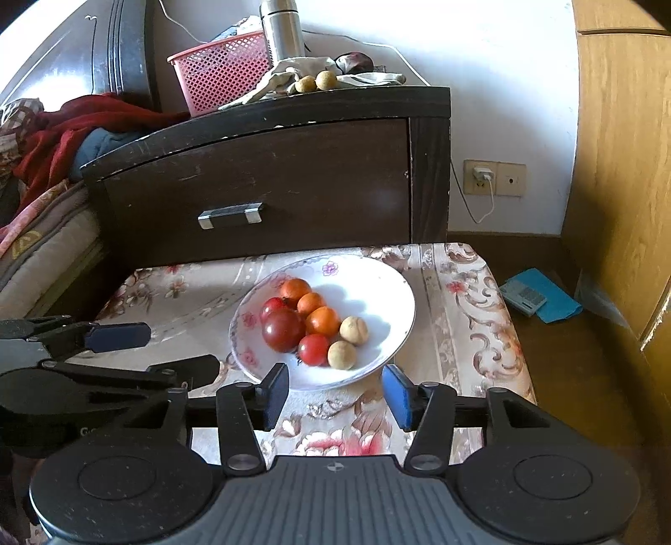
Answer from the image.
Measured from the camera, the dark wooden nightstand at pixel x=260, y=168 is 34 cm away.
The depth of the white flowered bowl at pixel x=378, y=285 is 33 cm.
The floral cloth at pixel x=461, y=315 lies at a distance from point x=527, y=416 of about 25 cm.
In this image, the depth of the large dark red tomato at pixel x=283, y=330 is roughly 28 cm.
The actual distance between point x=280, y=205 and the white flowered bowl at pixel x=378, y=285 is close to 16 cm.
